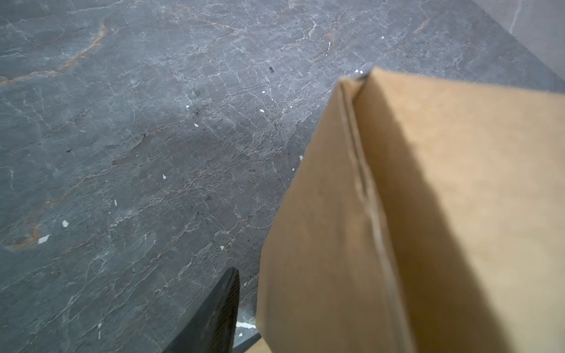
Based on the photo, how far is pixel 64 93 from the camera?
19.0 cm

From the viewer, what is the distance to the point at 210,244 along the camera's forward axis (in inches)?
6.48

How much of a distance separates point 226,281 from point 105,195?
0.488 ft

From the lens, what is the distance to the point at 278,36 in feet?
0.935

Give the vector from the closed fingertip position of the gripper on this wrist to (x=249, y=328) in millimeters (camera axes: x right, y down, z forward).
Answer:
(-24, 62, 53)

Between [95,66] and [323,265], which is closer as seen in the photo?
[323,265]

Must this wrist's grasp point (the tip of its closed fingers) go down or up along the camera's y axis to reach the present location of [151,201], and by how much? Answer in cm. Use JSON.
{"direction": "up", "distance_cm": 2.3}

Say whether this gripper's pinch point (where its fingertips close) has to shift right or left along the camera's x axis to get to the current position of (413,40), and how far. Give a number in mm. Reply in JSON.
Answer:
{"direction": "right", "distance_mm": 237}

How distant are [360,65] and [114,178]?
1.073 feet

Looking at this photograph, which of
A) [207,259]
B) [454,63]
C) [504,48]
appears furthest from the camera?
[504,48]

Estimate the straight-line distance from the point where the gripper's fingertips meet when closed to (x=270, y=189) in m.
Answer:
0.104

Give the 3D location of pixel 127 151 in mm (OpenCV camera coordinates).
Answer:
(-141, -13, 180)

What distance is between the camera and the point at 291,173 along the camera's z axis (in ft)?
0.670

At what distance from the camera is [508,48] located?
42.3cm

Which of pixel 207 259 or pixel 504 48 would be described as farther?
pixel 504 48

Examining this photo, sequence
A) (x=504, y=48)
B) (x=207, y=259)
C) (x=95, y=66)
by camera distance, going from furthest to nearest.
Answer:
(x=504, y=48), (x=95, y=66), (x=207, y=259)

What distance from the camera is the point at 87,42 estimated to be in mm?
217

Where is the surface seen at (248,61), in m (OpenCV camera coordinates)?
(-0.043, -0.126, 0.254)

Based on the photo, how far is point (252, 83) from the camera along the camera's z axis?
242 millimetres

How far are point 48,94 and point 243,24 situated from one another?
9.01 inches

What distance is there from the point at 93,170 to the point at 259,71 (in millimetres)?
195

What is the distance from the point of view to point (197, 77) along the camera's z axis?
22.9cm

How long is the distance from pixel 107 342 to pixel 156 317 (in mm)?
29

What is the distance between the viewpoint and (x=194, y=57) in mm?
239

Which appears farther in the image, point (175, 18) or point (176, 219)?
point (175, 18)

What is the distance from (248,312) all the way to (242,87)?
212 mm

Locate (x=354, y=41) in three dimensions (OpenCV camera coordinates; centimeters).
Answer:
(11.6, -18.8, 31.7)
